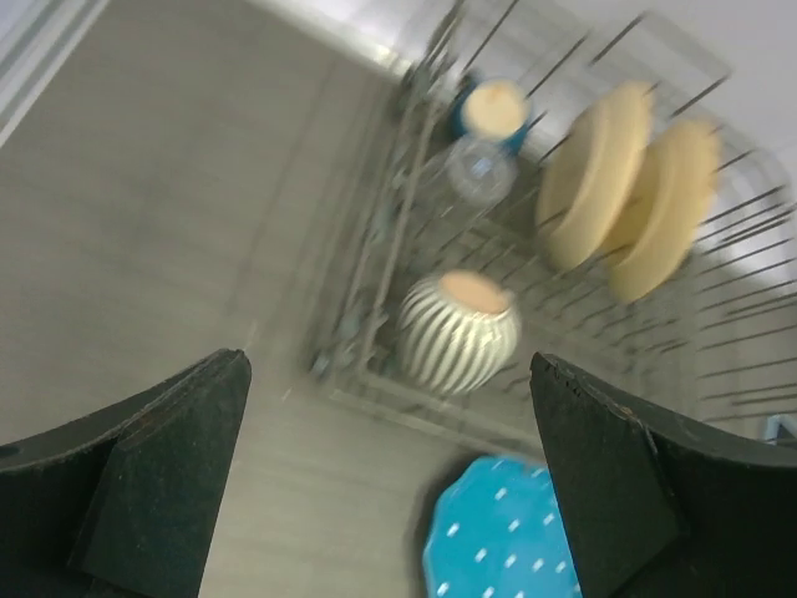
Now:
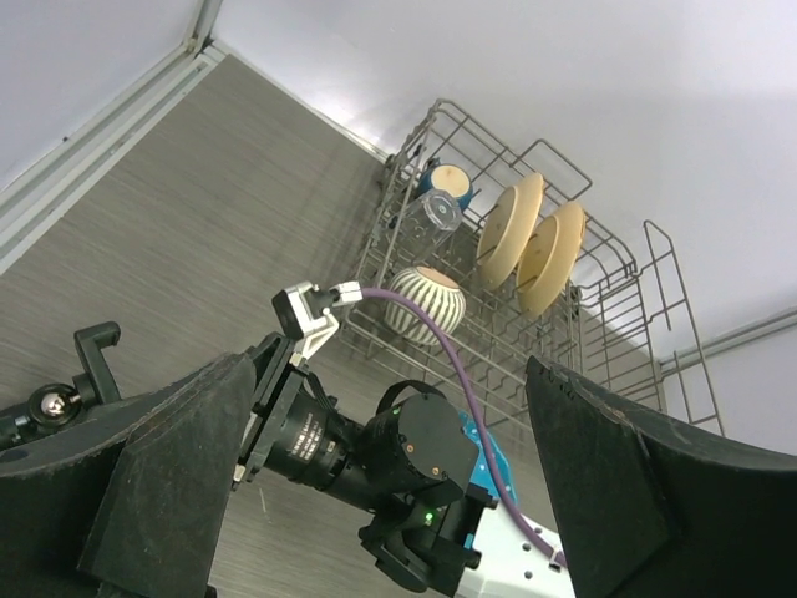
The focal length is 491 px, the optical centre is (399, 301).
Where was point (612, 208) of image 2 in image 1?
[758, 107]
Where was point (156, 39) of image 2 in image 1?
out of view
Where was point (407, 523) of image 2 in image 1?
out of view
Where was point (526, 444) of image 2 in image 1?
hidden
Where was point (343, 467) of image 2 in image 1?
moved
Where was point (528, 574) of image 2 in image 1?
out of view
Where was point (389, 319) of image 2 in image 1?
[404, 358]
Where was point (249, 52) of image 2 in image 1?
out of view
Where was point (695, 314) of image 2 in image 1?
out of view
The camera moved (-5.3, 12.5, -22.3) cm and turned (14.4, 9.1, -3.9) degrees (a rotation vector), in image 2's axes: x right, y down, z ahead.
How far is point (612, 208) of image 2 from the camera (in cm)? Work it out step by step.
In image 1: (758, 107)
Lens distortion: small
With the camera's turn undone = (758, 107) rotated by (-14.4, -9.1, 3.9) degrees = (641, 269)
Disparity in y = 269 - 208 = 61 px
Pixels from centre = 269 - 301 = -32 px
Depth = (focal length × move down - pixels from centre × move ahead) / disparity = (491 × 12.5 - (-32) × (-22.3)) / 61 = (6137.5 - 713.6) / 61 = 5423.9 / 61 = 88.9 cm
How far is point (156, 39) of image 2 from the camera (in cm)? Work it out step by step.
In image 1: out of view, so can't triangulate
Depth by eye ≈ 68.0 cm
